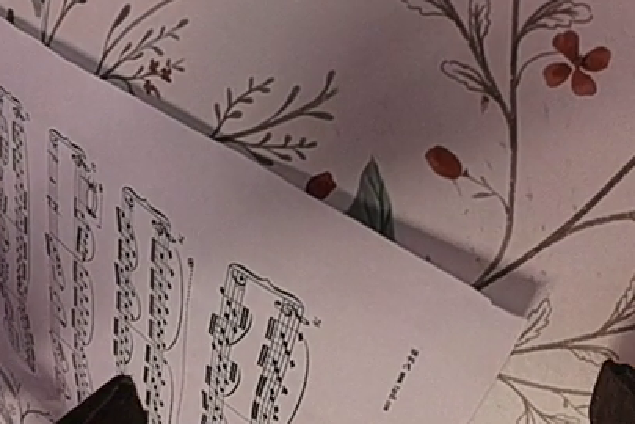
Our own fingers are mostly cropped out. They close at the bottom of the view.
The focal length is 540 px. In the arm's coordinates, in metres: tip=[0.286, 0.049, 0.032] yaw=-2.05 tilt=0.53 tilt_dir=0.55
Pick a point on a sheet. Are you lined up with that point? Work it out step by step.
Sheet: pixel (308, 361)
Spot straight below the gripper: (423, 341)
Gap right in the image: about -0.033 m
Gap up in the image: about -0.015 m
Image right, in the arm's axes = (cos(yaw), sin(yaw)) = (cos(-2.05), sin(-2.05)) = (-0.461, -0.887)
Image up, in the arm's axes = (-sin(yaw), cos(yaw)) = (0.887, -0.461)
Move = gap right * image right + gap up * image up = -0.033 * (-0.461, -0.887) + (-0.015) * (0.887, -0.461) = (0.002, 0.036) m
New position = tip + move = (0.286, 0.049) + (0.002, 0.036) = (0.288, 0.085) m
Length of the move = sqrt(0.002^2 + 0.036^2) = 0.036 m
Lined up (within 0.02 m)? 0.036 >= 0.02, so no
